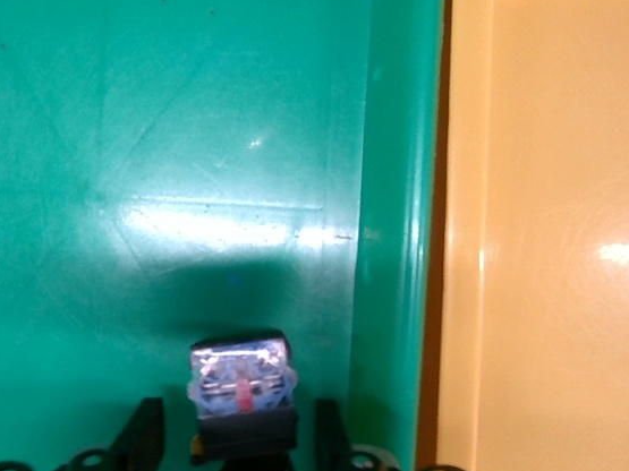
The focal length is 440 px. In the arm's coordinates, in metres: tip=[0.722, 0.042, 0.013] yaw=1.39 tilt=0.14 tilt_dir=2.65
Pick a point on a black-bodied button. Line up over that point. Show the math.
Black-bodied button: pixel (241, 391)
Where the gripper would land: (241, 422)
Offset right in the picture: about 0.001 m
Offset up in the picture: about 0.015 m
Picture right, in the arm's axes = (cos(yaw), sin(yaw)) = (cos(1.39), sin(1.39)) = (0.180, 0.984)
Picture up, in the arm's axes = (-sin(yaw), cos(yaw)) = (-0.984, 0.180)
Move = offset right * picture right + offset up * picture up = 0.001 * (0.180, 0.984) + 0.015 * (-0.984, 0.180) = (-0.015, 0.004) m
Target = tip + move = (0.722, 0.042) + (-0.015, 0.004) = (0.707, 0.046) m
Length of the move = sqrt((-0.015)^2 + 0.004^2) = 0.016 m
Lined up to begin with (within 0.02 m)? 0.016 < 0.02, so yes
